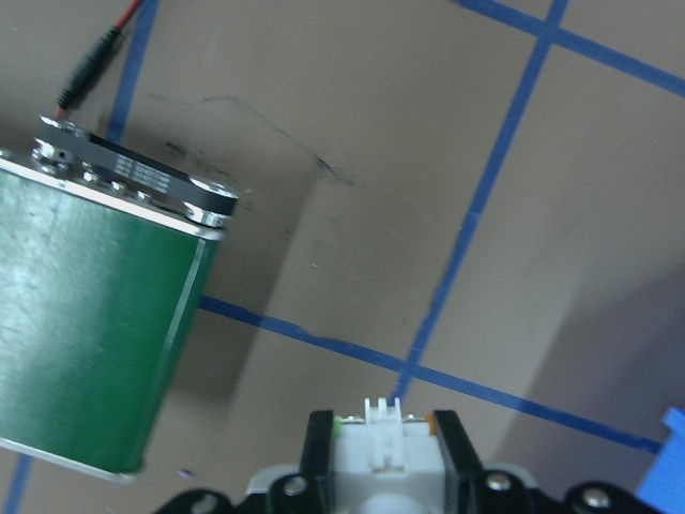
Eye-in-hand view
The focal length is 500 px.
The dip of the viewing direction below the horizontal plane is 78°.
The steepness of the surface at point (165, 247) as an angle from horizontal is 2°.
